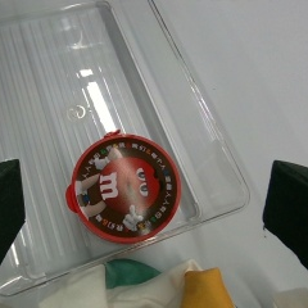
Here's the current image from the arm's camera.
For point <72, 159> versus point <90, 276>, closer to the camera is point <90, 276>.
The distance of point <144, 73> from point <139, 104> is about 4 centimeters.
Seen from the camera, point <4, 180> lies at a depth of 8 centimeters.
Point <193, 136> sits 27 centimeters from the camera.
